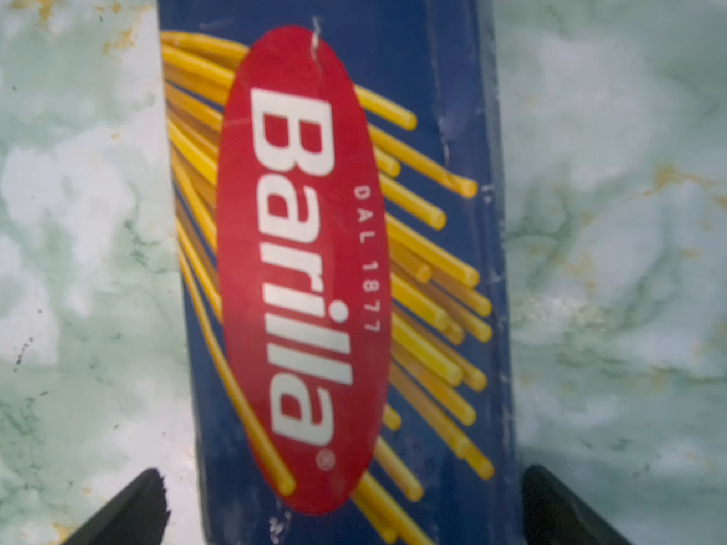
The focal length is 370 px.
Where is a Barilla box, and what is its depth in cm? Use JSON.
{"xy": [329, 55], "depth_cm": 6.9}
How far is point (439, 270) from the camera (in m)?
0.069
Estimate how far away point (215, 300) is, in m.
0.073
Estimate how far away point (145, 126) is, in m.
0.122
